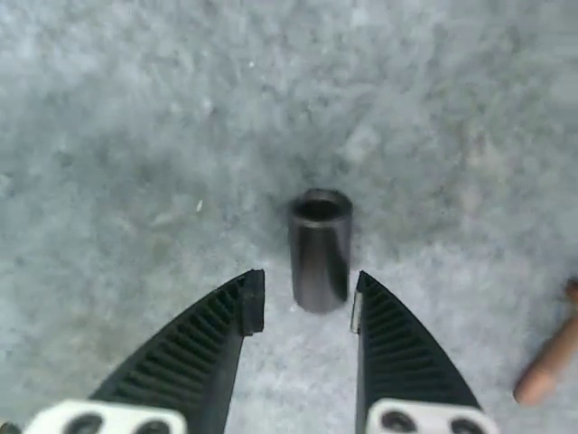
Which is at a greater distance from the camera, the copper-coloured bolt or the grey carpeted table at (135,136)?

the copper-coloured bolt

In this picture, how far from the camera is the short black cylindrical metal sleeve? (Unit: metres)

approx. 0.110 m

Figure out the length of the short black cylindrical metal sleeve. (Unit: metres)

approx. 0.037 m

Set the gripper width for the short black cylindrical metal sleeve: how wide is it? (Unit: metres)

approx. 0.017 m

